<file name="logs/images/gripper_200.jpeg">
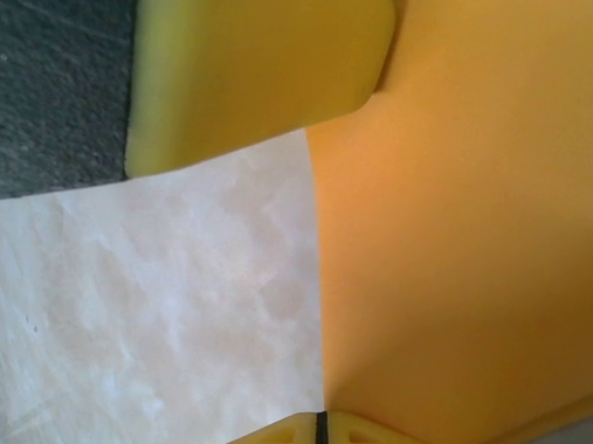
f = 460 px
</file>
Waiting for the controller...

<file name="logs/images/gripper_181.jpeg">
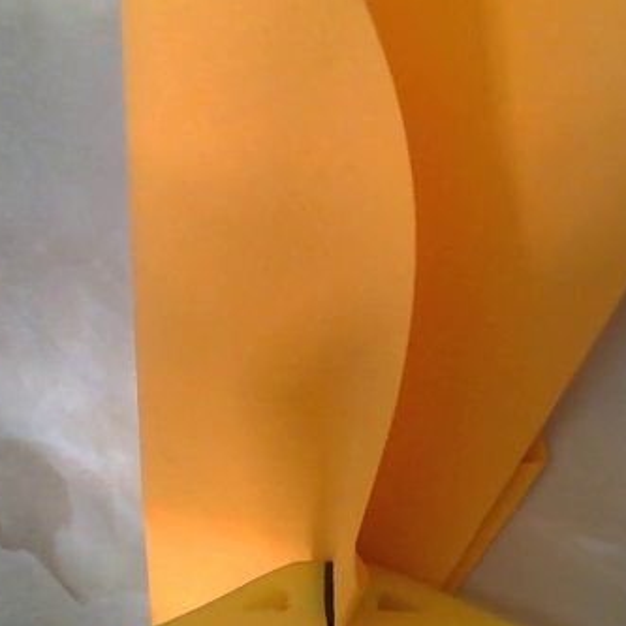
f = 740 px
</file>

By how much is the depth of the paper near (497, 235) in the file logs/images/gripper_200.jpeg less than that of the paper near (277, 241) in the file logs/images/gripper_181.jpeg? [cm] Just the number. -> 2.6
